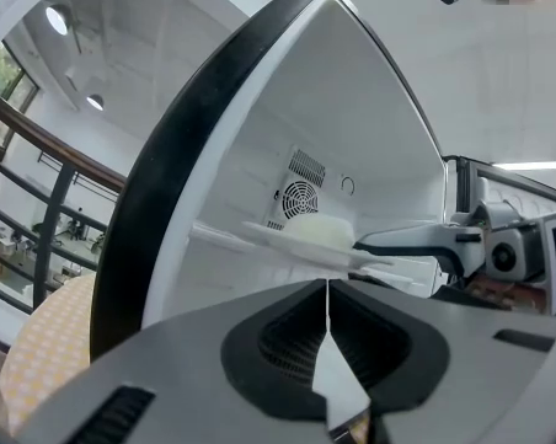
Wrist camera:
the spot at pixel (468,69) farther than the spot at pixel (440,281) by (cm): 85.2
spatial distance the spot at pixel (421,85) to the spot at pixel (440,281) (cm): 309.0
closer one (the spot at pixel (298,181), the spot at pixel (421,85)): spot at pixel (298,181)
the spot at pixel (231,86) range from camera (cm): 7.4
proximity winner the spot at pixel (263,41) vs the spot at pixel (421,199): spot at pixel (263,41)
